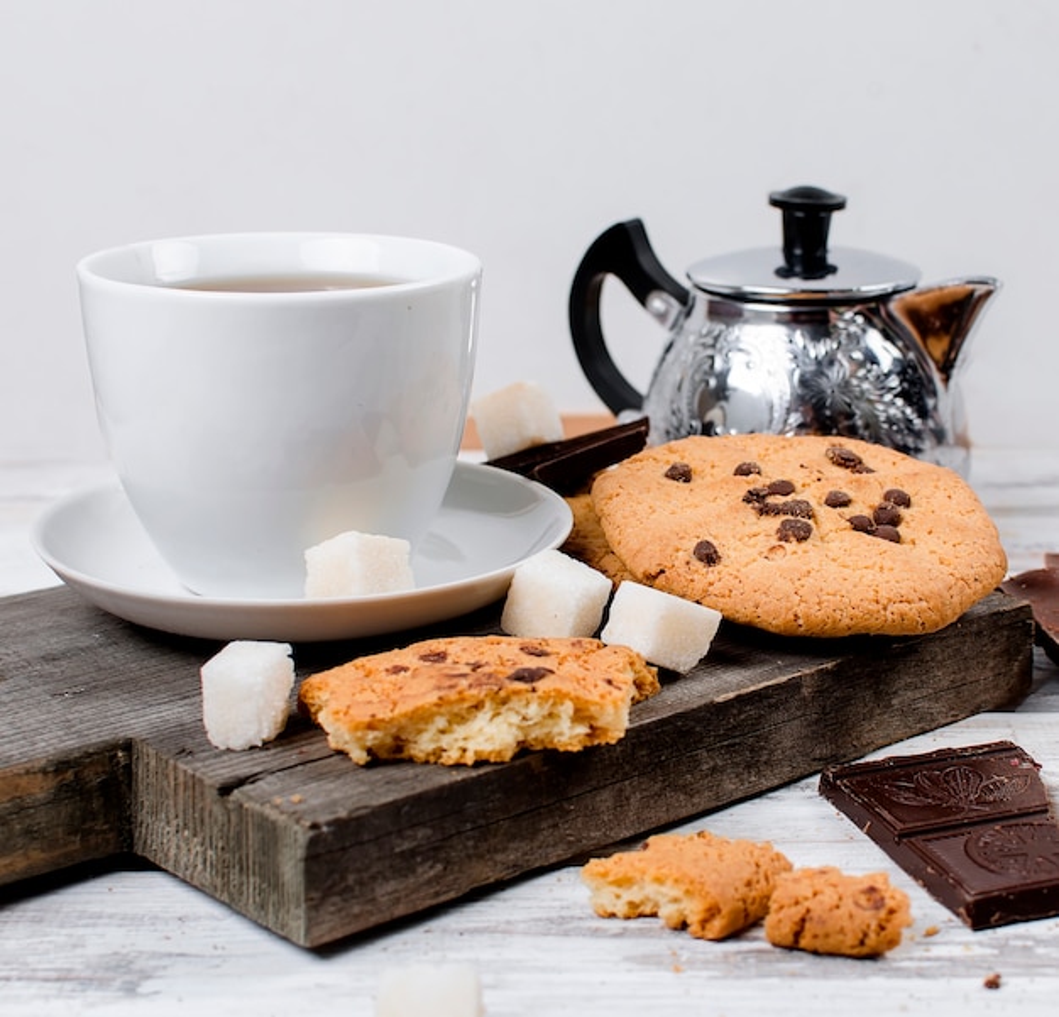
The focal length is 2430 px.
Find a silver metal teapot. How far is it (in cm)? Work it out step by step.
Location: (787, 339)
Opposite edges: (570, 308), (956, 359)
Apparent span = sqrt((956 - 570)^2 + (359 - 308)^2) = 389 px
True span: about 13.0 cm
Depth = focal length * true span / apparent span = 2430 * 13.0 / 389 = 81.2 cm
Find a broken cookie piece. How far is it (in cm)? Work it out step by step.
Location: (479, 698)
Opposite edges: (307, 708), (658, 687)
Apparent span = sqrt((658 - 307)^2 + (708 - 687)^2) = 352 px
True span: about 8.2 cm
Depth = focal length * true span / apparent span = 2430 * 8.2 / 352 = 56.6 cm
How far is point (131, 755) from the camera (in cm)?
57.2
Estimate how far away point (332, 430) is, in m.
0.624
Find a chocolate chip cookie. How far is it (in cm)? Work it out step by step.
Location: (802, 533)
Opposite edges: (592, 503), (1005, 560)
Apparent span = sqrt((1005 - 592)^2 + (560 - 503)^2) = 417 px
True span: about 11.2 cm
Depth = focal length * true span / apparent span = 2430 * 11.2 / 417 = 65.3 cm
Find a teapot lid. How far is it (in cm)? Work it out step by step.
Location: (804, 261)
Opposite edges: (689, 269), (914, 266)
Apparent span = sqrt((914 - 689)^2 + (269 - 266)^2) = 225 px
True span: about 7.5 cm
Depth = focal length * true span / apparent span = 2430 * 7.5 / 225 = 81.0 cm
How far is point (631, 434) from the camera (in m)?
0.720
